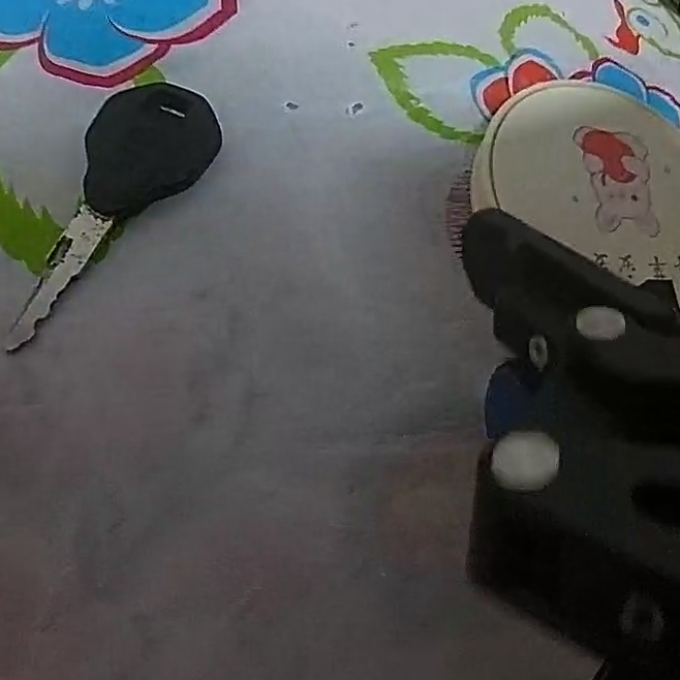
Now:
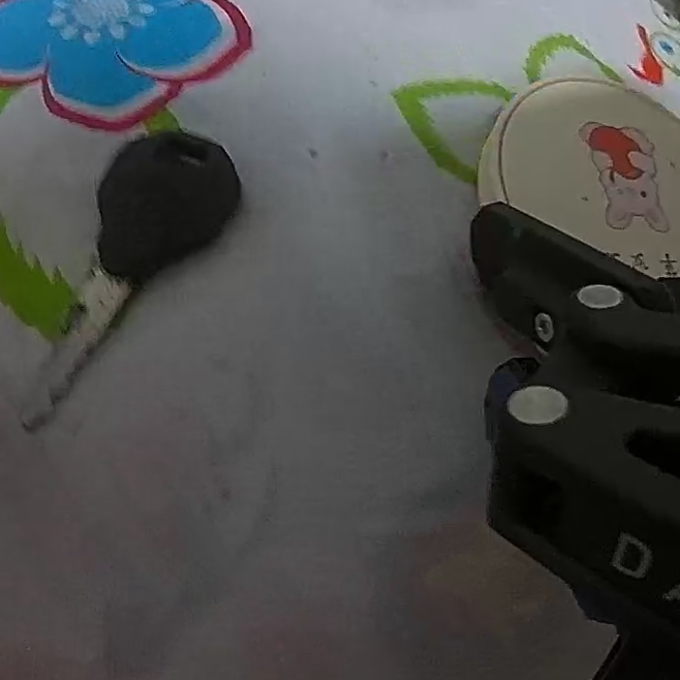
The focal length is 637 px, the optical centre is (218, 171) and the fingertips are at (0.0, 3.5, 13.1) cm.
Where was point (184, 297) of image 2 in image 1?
[165, 232]
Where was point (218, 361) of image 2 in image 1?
[197, 292]
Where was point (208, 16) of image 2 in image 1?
out of view
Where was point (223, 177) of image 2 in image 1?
[204, 127]
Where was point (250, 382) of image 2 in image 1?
[228, 312]
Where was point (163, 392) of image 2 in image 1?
[142, 319]
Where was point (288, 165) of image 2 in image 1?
[268, 116]
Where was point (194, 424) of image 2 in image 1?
[172, 350]
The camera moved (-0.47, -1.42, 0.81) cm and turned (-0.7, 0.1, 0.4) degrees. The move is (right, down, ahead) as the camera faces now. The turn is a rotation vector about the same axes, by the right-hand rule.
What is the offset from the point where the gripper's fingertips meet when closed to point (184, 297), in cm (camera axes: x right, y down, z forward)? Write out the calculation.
In image 1: (165, 232)
Lens distortion: small
Corrected for the turn = (165, 232) rotated by (0.7, -0.1, -0.4) degrees = (164, 225)
Parallax in y = 225 - 297 = -72 px
Pixels from centre = 225 - 171 = 54 px
Depth = (focal length × move down - pixels from centre × move ahead) / parallax = (637 × (-1.42) - 54 × 0.81) / (-72) = (-904.54 - 43.74) / (-72) = -948.28 / (-72) = 13.2 cm
Right of the camera = (x - centre x) × depth / focal length = (184 - 218) × 13.2 / 637 = -0.7 cm
Down from the camera = (y - centre y) × depth / focal length = (297 - 171) × 13.2 / 637 = 2.6 cm
Offset = (right, down, depth) - fingertips = (-0.7, 2.6, 13.2) - (0.0, 3.5, 13.1) = (-0.7, -0.9, 0.1) cm
Between the fingers? yes
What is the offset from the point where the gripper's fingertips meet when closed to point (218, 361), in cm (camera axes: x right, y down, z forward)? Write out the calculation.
In image 1: (197, 292)
Lens distortion: small
Corrected for the turn = (197, 292) rotated by (0.7, -0.1, -0.4) degrees = (197, 284)
Parallax in y = 284 - 361 = -77 px
Pixels from centre = 284 - 171 = 113 px
Depth = (focal length × move down - pixels from centre × move ahead) / parallax = (637 × (-1.42) - 113 × 0.81) / (-77) = (-904.54 - 91.53) / (-77) = -996.07 / (-77) = 12.9 cm
Right of the camera ≈ 0.0 cm
Down from the camera ≈ 4.0 cm
Offset = (right, down, depth) - fingertips = (0.0, 4.0, 12.9) - (0.0, 3.5, 13.1) = (0.0, 0.5, -0.2) cm
Between the fingers? yes
